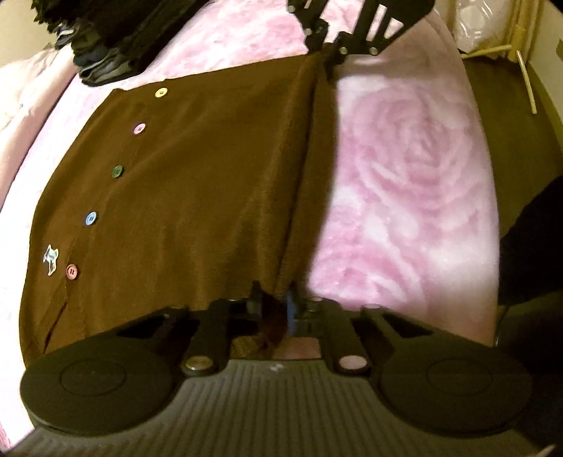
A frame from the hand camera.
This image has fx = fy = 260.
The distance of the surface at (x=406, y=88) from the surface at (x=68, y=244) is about 37cm.
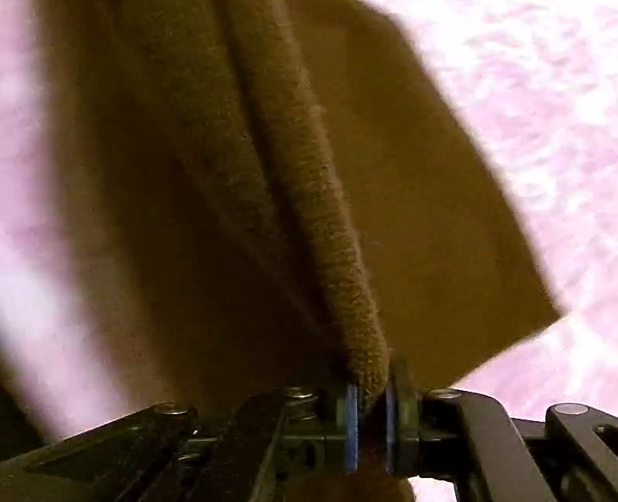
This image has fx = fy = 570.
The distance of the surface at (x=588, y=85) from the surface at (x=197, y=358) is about 43cm.
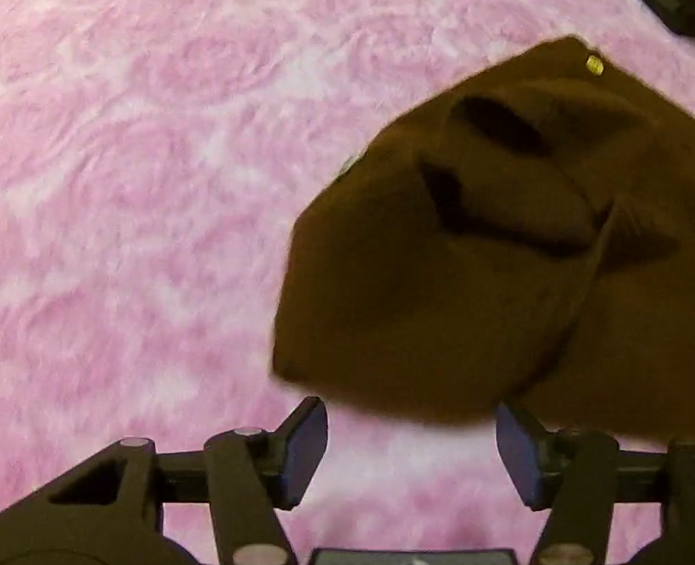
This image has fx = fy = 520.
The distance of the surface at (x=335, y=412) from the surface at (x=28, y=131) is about 32cm.
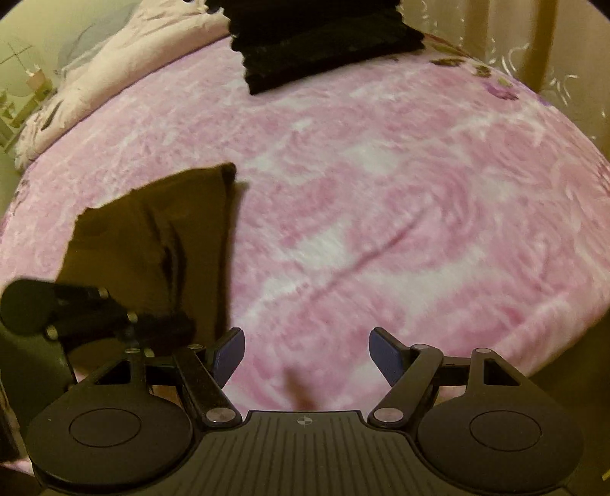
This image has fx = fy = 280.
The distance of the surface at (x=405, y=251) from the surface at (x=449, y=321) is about 7cm.
